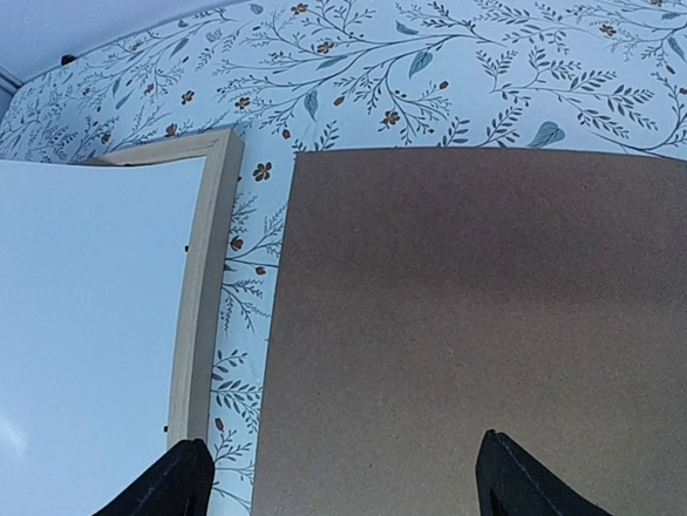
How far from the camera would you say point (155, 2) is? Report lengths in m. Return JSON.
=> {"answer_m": 0.407}
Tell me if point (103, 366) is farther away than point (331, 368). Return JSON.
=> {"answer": true}
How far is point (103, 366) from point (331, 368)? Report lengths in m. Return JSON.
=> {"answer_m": 0.206}
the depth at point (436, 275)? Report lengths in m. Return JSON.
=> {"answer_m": 0.247}
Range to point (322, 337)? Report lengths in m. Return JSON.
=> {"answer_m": 0.256}
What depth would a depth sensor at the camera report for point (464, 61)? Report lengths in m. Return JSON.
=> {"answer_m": 0.285}
